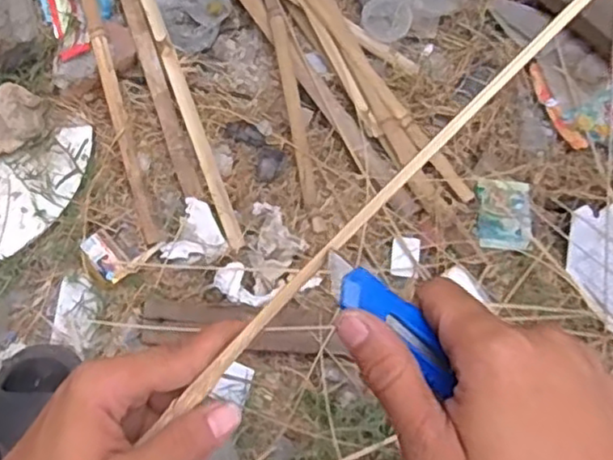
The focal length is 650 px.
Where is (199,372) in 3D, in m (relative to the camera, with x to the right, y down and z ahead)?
(-0.054, 0.069, 0.319)

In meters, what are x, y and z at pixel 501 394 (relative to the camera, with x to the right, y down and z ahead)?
(0.071, 0.061, 0.272)

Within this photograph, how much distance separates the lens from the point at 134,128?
2.844 feet

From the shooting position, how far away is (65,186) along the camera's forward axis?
31.95 inches

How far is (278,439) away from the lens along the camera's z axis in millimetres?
785

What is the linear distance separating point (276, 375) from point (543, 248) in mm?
379

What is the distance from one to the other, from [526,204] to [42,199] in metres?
0.638

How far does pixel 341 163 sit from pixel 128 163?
0.291m

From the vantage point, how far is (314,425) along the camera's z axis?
2.588ft

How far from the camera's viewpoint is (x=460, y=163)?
0.916 m

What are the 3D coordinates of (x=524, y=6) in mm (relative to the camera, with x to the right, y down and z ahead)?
(302, -324, 976)

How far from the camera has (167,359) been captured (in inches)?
12.47

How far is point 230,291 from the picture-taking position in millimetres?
820

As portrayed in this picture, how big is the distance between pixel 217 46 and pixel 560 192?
506mm

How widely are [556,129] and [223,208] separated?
467 mm

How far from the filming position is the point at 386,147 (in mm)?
901

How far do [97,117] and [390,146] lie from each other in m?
0.404

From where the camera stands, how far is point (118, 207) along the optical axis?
84.0cm
